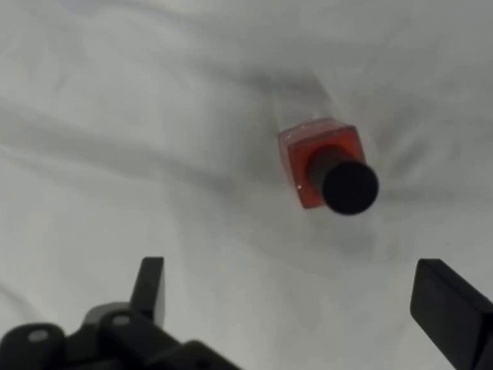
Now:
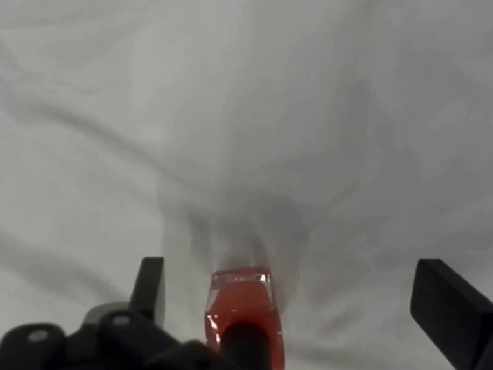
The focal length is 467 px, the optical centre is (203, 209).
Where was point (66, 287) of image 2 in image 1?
[143, 172]
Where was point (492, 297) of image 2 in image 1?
out of view
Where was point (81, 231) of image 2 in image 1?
[149, 114]
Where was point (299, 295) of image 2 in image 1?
[368, 139]
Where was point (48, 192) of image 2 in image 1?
[112, 80]
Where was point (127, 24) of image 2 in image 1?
out of view
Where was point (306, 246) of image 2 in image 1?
[368, 88]
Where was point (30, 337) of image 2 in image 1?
on the gripper
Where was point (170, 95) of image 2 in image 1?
out of view
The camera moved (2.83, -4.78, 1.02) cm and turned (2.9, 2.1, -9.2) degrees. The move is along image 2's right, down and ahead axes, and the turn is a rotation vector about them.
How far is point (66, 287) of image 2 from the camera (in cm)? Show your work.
Match in image 1: (143, 172)
Lens distortion: small
Corrected for the turn = (143, 172) rotated by (-2.9, -2.1, 9.2) degrees = (131, 185)
Shift in y = 185 - 287 = -102 px
Pixels from centre = 185 - 209 = -24 px
Depth = (focal length · move down - pixels from centre · move ahead) / shift = (467 · (-4.78) - (-24) · 1.02) / (-102) = (-2232.26 - (-24.48)) / (-102) = -2207.78 / (-102) = 21.6 cm
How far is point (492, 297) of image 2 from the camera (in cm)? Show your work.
Match in image 1: out of view, so can't triangulate
Depth by eye ≈ 20.2 cm
